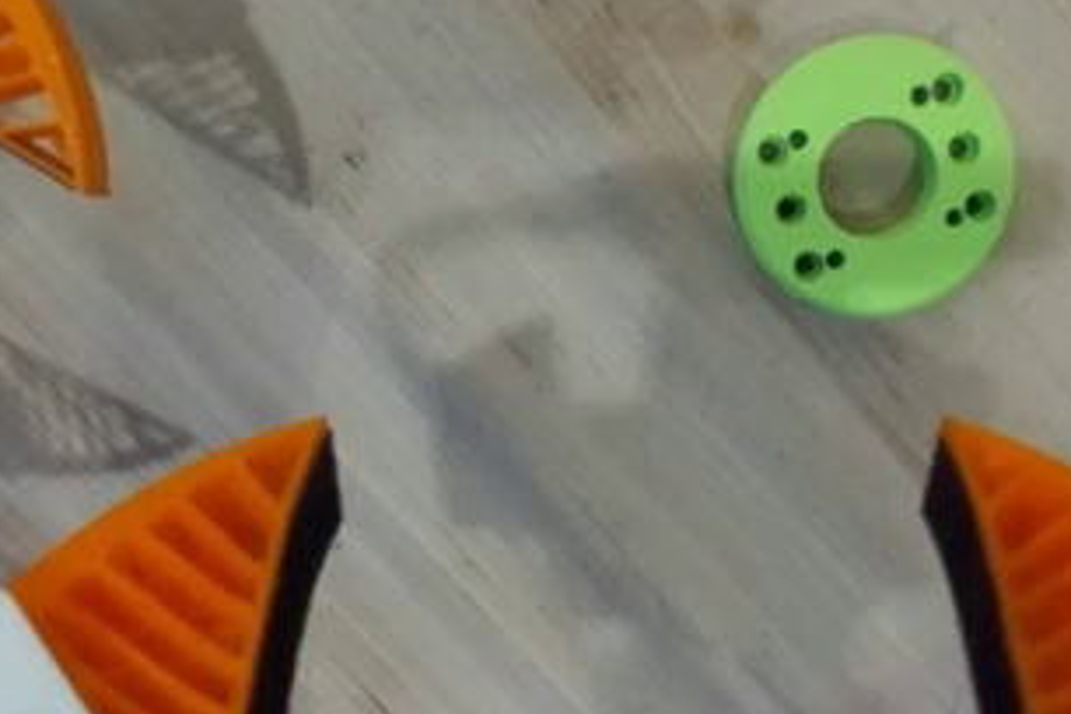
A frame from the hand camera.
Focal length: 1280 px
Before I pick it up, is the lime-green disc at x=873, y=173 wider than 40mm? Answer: Yes
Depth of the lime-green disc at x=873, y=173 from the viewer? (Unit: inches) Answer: The estimated depth of the lime-green disc at x=873, y=173 from the camera is 17.0in.
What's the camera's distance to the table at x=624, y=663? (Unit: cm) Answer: The depth of the table at x=624, y=663 is 46.7cm.
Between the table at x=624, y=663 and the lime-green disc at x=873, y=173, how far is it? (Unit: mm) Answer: As the crow flies, the lime-green disc at x=873, y=173 to the table at x=624, y=663 is 194mm.
